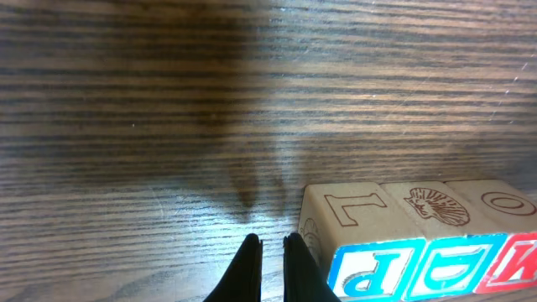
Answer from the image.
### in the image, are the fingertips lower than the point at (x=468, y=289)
No.

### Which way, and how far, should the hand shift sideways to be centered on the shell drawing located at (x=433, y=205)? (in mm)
59 millimetres to the right or so.

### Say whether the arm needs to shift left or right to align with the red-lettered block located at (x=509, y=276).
Right for the red-lettered block located at (x=509, y=276).

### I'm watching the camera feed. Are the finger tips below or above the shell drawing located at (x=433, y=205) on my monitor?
The finger tips appear below the shell drawing located at (x=433, y=205) in the image.

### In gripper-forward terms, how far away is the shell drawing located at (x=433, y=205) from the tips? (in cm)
Still 0.8 centimetres.

